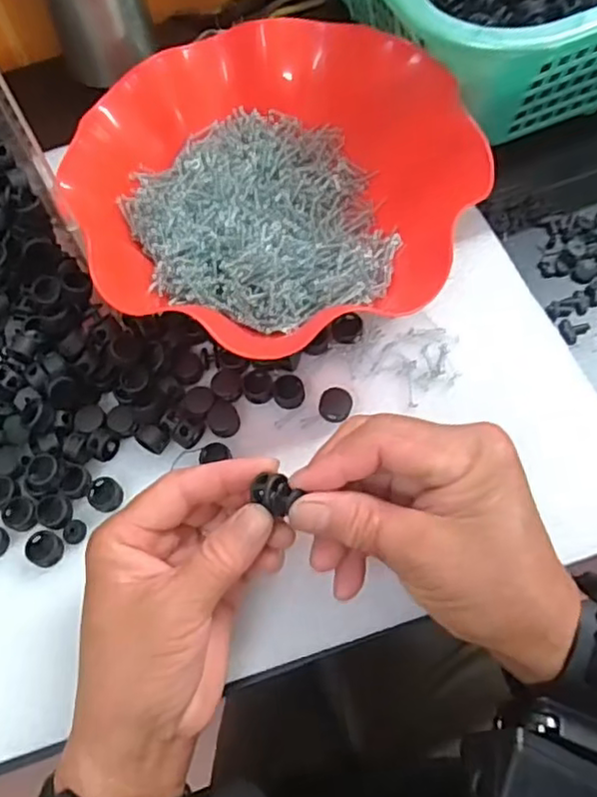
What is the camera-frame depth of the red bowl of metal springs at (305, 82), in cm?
36.4
